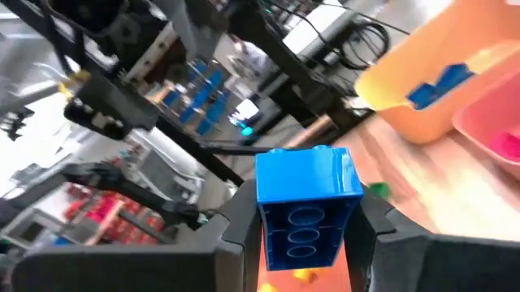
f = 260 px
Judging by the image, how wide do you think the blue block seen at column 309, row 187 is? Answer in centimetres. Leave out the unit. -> 2.9
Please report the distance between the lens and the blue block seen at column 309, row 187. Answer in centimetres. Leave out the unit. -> 7.7
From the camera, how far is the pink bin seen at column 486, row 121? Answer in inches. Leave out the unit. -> 14.4
